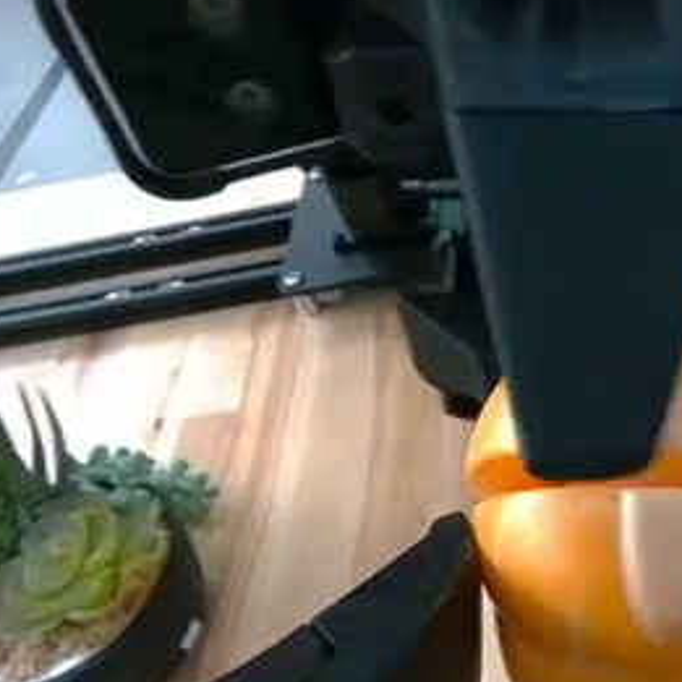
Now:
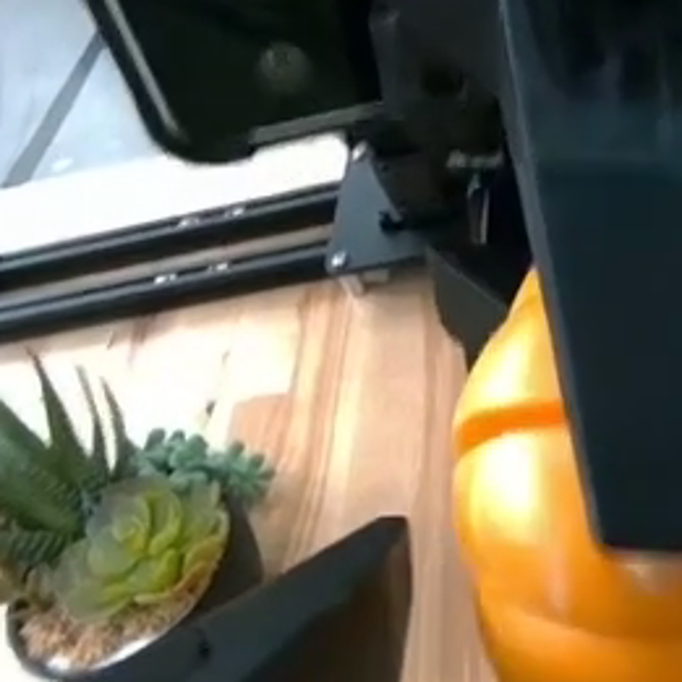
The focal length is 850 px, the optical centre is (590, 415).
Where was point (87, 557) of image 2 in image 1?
[22, 575]
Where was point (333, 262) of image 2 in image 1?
[286, 282]
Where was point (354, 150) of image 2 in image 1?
[310, 172]
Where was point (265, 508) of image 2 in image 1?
[208, 526]
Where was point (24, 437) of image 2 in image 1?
out of view
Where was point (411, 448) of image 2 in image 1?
[358, 468]
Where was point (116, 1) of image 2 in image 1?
moved
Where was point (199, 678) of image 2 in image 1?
on the gripper
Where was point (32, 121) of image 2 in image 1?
out of view
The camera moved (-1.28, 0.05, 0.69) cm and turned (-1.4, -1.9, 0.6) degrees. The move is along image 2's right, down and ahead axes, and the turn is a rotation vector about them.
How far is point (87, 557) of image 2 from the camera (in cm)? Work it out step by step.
In image 1: (22, 575)
Lens distortion: too large to triangulate
Estimated depth ≈ 32.9 cm
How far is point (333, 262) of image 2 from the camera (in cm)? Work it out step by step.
In image 1: (286, 282)
Lens distortion: small
With the camera's turn undone = (286, 282) rotated by (1.4, 1.9, -0.6) degrees = (315, 265)
Parallax in x = 315 − 333 = -18 px
Pixels from centre = 315 − 590 = -275 px
Depth = (focal length × move right − pixels from centre × move ahead) / parallax = (850 × (-1.28) − (-275) × 0.69) / (-18) = (-1088 − (-189.75)) / (-18) = -898.25 / (-18) = 49.9 cm
